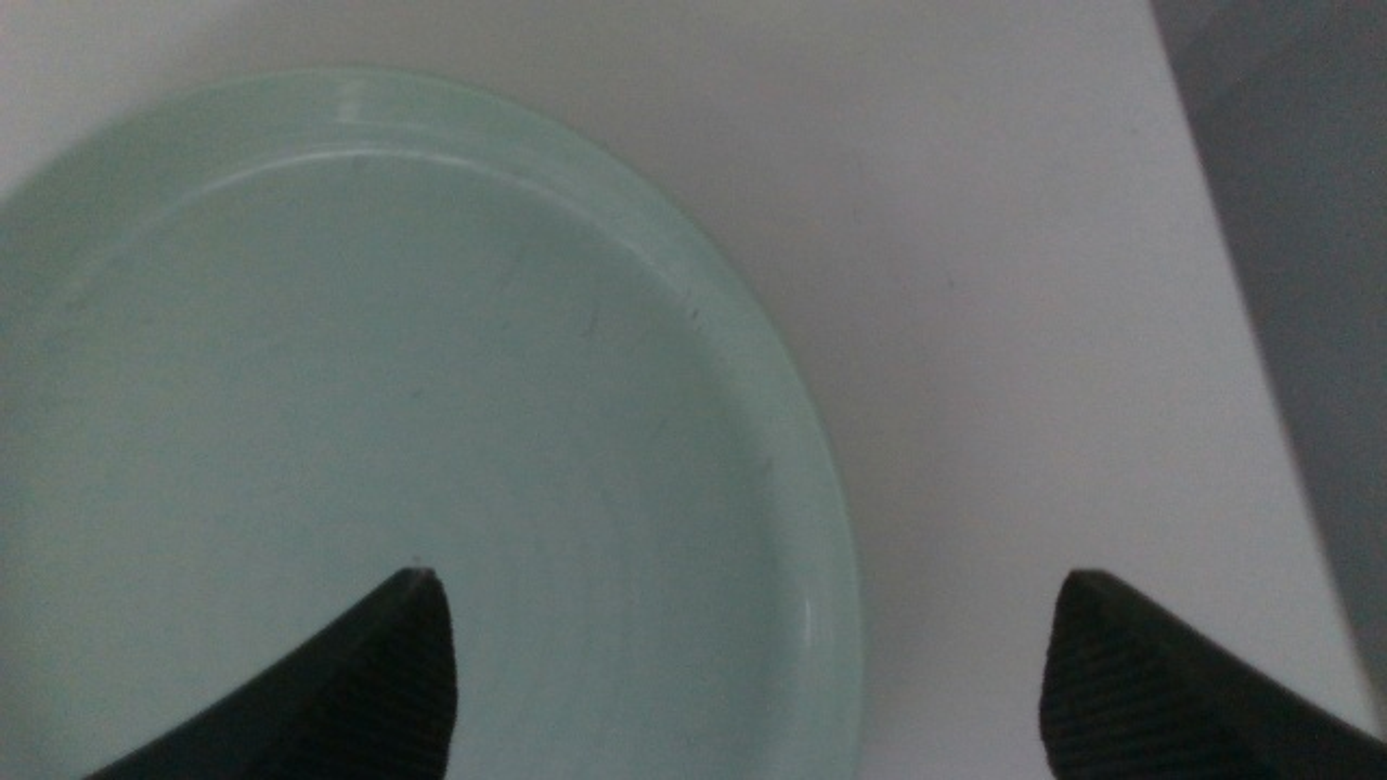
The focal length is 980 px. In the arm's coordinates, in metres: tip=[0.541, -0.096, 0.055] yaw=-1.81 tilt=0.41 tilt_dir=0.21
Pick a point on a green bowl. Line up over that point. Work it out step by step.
Green bowl: pixel (386, 347)
Where the gripper would land: (792, 570)
Offset right in the picture ≈ -0.076 m
Offset up in the picture ≈ 0.040 m
Picture right, in the arm's axes = (cos(yaw), sin(yaw)) = (cos(-1.81), sin(-1.81)) = (-0.237, -0.972)
Picture up, in the arm's axes = (-sin(yaw), cos(yaw)) = (0.972, -0.237)
Move = offset right * picture right + offset up * picture up = -0.076 * (-0.237, -0.972) + 0.040 * (0.972, -0.237) = (0.057, 0.064) m
Target = tip + move = (0.541, -0.096) + (0.057, 0.064) = (0.598, -0.032) m
Length of the move = sqrt(0.057^2 + 0.064^2) = 0.086 m
Lined up before moving (within 0.02 m)? 0.086 >= 0.02, so no
